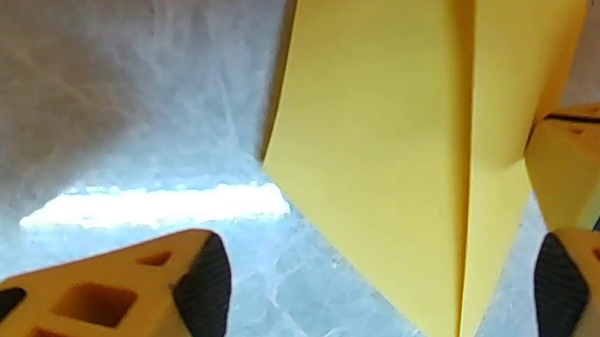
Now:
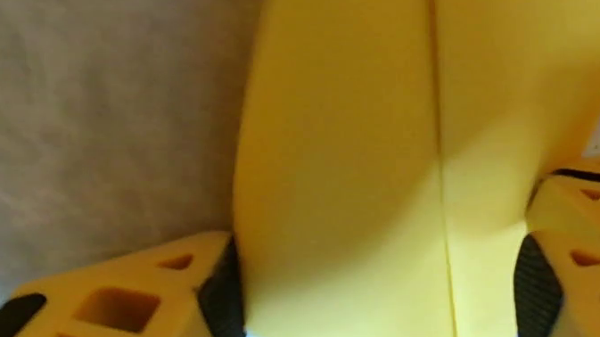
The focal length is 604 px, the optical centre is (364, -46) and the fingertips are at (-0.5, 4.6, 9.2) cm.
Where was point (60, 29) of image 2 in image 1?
out of view
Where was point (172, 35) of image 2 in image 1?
out of view
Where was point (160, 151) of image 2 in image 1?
[241, 70]
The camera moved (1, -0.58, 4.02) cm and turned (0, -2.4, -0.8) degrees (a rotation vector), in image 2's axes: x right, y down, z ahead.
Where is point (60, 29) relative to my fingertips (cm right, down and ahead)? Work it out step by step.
Match in image 1: out of view, so can't triangulate
Depth ≈ 7.3 cm
Right of the camera ≈ -4.1 cm
Down from the camera ≈ 1.0 cm
From the fingertips = (right, down, depth) - fingertips = (-4.1, 1.0, 7.3) - (-0.5, 4.6, 9.2) = (-3.6, -3.6, -1.9) cm
Is that point where the fingertips would close? no
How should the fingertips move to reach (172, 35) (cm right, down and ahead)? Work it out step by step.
Match in image 1: out of view, so can't triangulate
Depth ≈ 8.2 cm
Right of the camera = (x - centre x) × depth / focal length = (172 - 364) × 8.2 / 604 = -2.6 cm
Down from the camera = (y - centre y) × depth / focal length = (35 - (-46)) × 8.2 / 604 = 1.1 cm
From the fingertips = (right, down, depth) - fingertips = (-2.6, 1.1, 8.2) - (-0.5, 4.6, 9.2) = (-2.1, -3.5, -1.0) cm
Is that point where the fingertips would close? no
